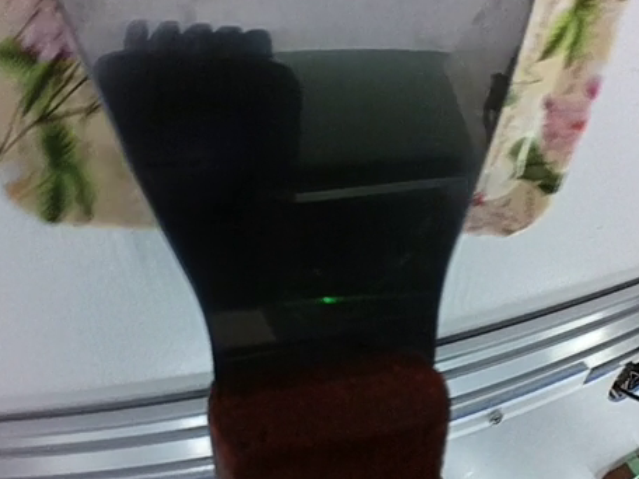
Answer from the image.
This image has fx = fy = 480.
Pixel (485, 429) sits 305 mm from the camera.
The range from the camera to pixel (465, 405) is 272 mm.
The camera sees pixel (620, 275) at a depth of 274 mm.
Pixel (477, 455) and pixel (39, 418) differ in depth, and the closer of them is pixel (39, 418).
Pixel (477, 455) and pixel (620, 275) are 172 mm apart.
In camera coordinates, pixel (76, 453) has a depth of 206 mm.
